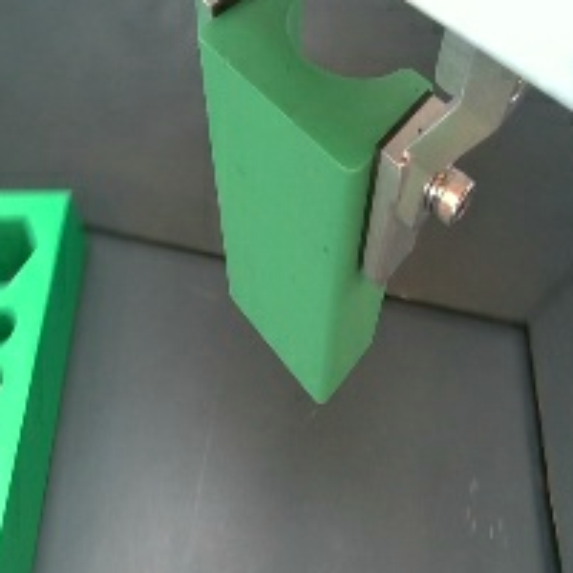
How far away from the viewer does the point at (93, 519) sit, in centimeters? Roughly is fine. Tell me briefly.
Depth: 31 cm.
What's the distance to the point at (551, 479) from the camera position, in centimeters? Roughly is fine. Tell me briefly.
Roughly 32 cm from the viewpoint.
Could you work out the distance between the point at (551, 479) and the point at (514, 184), in centimeters? Roughly is fine. Tell me briefly.
About 17 cm.
